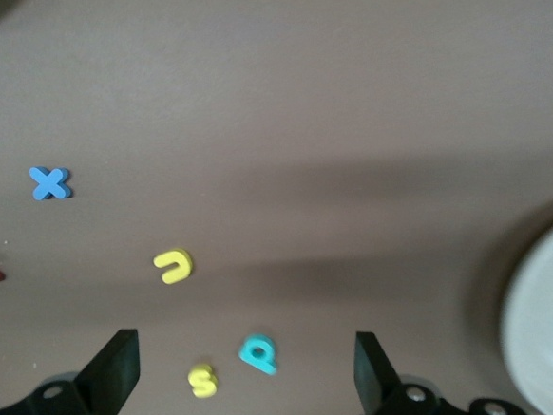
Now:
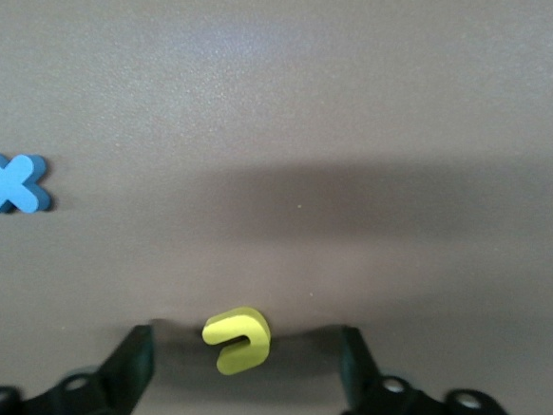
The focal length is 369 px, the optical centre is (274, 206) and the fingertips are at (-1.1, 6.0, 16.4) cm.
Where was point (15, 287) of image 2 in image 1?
[53, 239]
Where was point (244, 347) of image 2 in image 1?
[177, 268]
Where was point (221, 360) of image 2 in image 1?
[165, 275]
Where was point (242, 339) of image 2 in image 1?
[176, 264]
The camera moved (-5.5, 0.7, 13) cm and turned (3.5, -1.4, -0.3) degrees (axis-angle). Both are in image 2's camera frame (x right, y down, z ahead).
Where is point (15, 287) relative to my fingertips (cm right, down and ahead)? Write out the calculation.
Same point in image 1: (53, 239)
Lens distortion: small
Without the rotation = (53, 239) rotated by (-3.5, 1.4, 0.3) degrees = (63, 260)
Disparity in x = 63 - 15 = 48 px
Pixels from centre = 63 - 274 = -211 px
Depth = (focal length · move right - pixels from centre · move ahead) / disparity = (369 · (-5.5) - (-211) · 13) / 48 = (-2029.5 - (-2743)) / 48 = 713.5 / 48 = 14.9 cm
Right of the camera = (x - centre x) · depth / focal length = (15 - 274) · 14.9 / 369 = -10.5 cm
Down from the camera = (y - centre y) · depth / focal length = (287 - 206) · 14.9 / 369 = 3.3 cm
From the fingertips = (right, down, depth) - fingertips = (-10.5, 3.3, 14.9) - (-1.1, 6.0, 16.4) = (-9.4, -2.7, -1.5) cm
Would the fingertips close on that exact spot? no
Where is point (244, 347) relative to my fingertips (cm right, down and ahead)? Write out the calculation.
Same point in image 1: (177, 268)
Lens distortion: small
Without the rotation = (177, 268) rotated by (-3.5, 1.4, 0.3) degrees = (185, 290)
Disparity in x = 185 - 244 = -59 px
Pixels from centre = 185 - 274 = -89 px
Depth = (focal length · move right - pixels from centre · move ahead) / disparity = (369 · (-5.5) - (-89) · 13) / (-59) = (-2029.5 - (-1157)) / (-59) = -872.5 / (-59) = 14.8 cm
Right of the camera = (x - centre x) · depth / focal length = (244 - 274) · 14.8 / 369 = -1.2 cm
Down from the camera = (y - centre y) · depth / focal length = (347 - 206) · 14.8 / 369 = 5.7 cm
From the fingertips = (right, down, depth) - fingertips = (-1.2, 5.7, 14.8) - (-1.1, 6.0, 16.4) = (-0.1, -0.3, -1.6) cm
Would the fingertips close on that exact spot? yes
